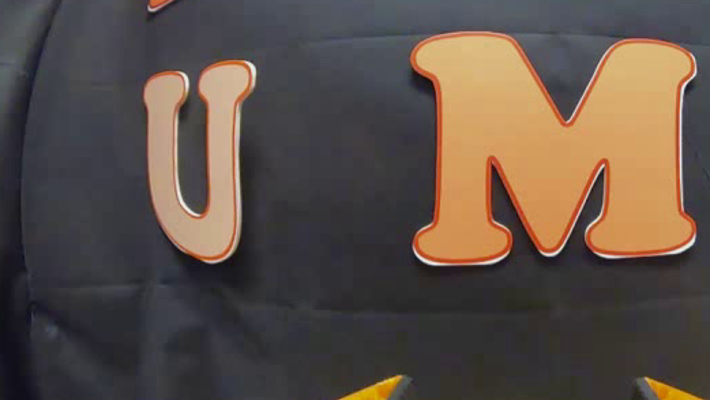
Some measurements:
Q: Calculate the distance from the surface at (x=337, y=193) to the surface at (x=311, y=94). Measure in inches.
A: From the surface at (x=337, y=193) to the surface at (x=311, y=94) it is 6.0 inches.
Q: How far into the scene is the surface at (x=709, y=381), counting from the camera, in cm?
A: The surface at (x=709, y=381) is at a depth of 42.9 centimetres.
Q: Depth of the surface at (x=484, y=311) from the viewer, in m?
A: The camera is separated from the surface at (x=484, y=311) by 0.525 metres.
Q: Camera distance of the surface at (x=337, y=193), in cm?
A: The surface at (x=337, y=193) sits 56.8 centimetres from the camera.
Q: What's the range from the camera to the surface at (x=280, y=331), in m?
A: Measured from the camera, the surface at (x=280, y=331) is 0.621 metres away.
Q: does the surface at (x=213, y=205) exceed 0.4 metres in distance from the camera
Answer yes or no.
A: Yes
